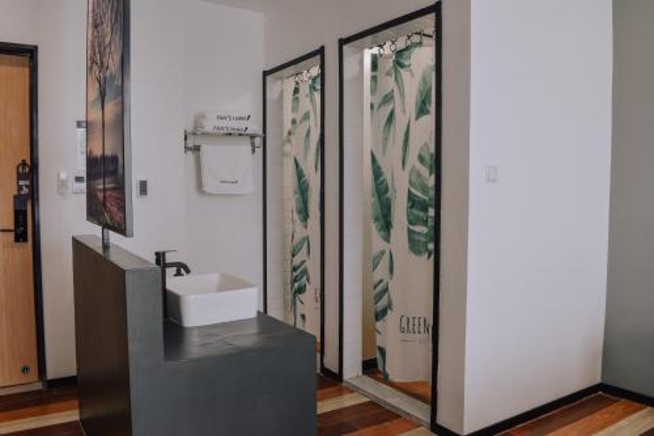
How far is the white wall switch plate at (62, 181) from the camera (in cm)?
329.9
